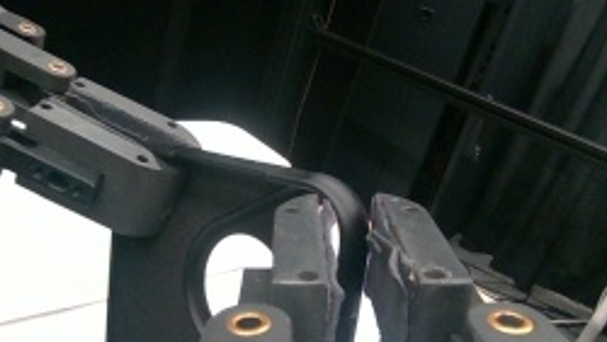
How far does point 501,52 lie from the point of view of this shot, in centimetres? 149.8 cm.
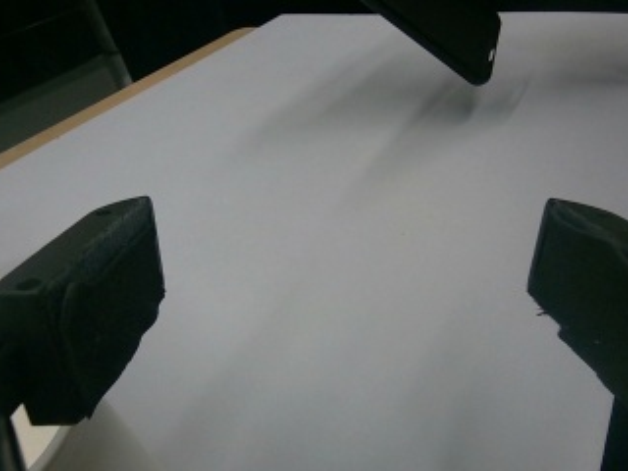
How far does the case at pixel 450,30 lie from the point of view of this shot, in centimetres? 32.5 cm.
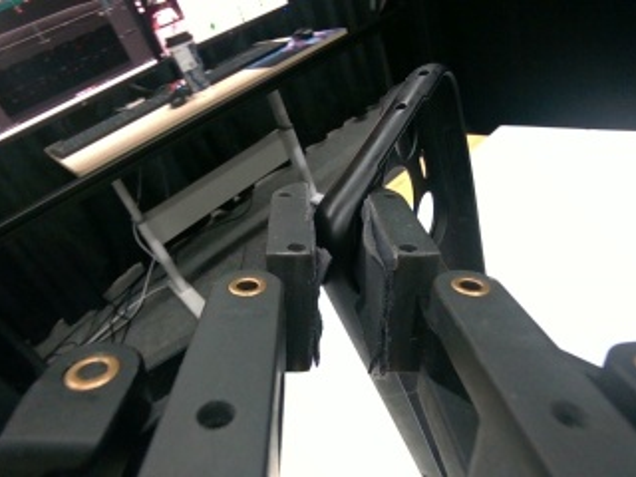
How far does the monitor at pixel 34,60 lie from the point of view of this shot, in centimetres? 132.9 cm.
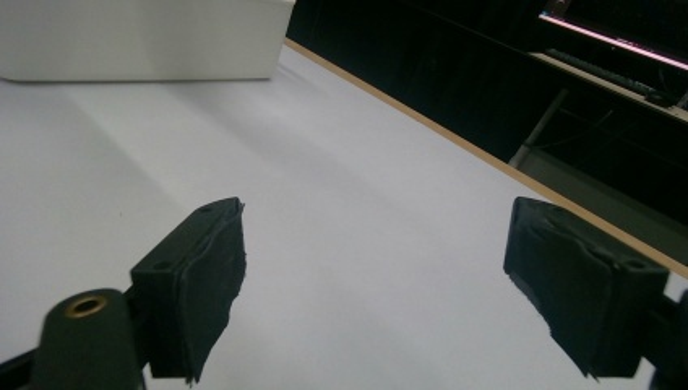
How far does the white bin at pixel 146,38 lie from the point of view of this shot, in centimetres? 30.8 cm.
